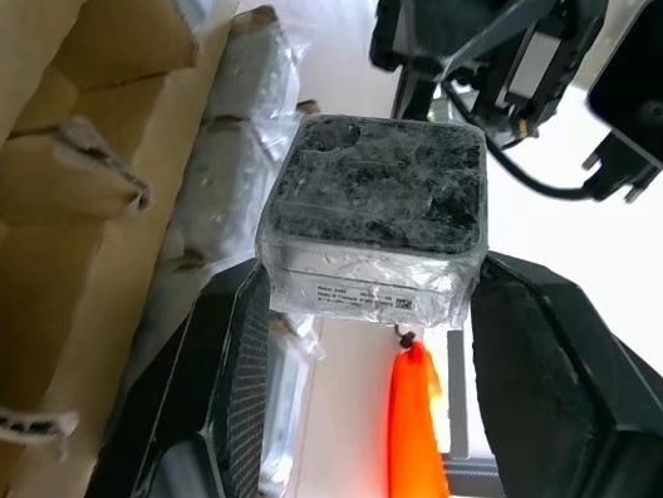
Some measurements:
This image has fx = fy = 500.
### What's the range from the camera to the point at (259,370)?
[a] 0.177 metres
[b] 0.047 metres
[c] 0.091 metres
c

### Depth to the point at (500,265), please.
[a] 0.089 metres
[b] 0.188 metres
a

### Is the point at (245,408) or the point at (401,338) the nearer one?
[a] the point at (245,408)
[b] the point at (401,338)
a

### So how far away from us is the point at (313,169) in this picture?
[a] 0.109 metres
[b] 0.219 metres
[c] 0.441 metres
a

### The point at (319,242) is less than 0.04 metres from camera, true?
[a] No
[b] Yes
a

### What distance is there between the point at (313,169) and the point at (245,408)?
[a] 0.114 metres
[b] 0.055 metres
b

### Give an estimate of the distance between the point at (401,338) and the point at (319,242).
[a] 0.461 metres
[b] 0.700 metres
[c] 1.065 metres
a

